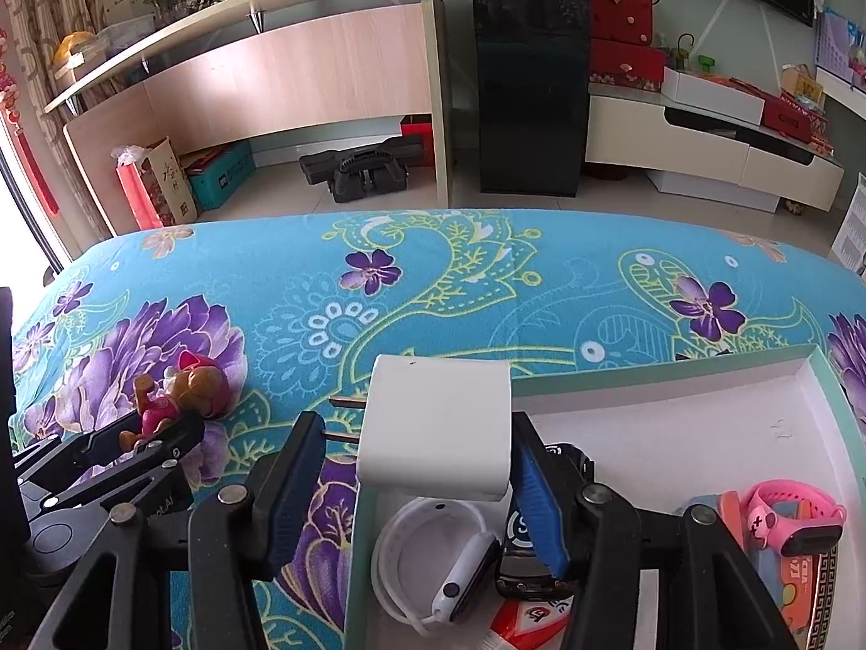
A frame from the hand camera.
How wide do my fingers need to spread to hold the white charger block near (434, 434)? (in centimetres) 4.0 centimetres
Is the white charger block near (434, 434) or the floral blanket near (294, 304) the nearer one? The white charger block
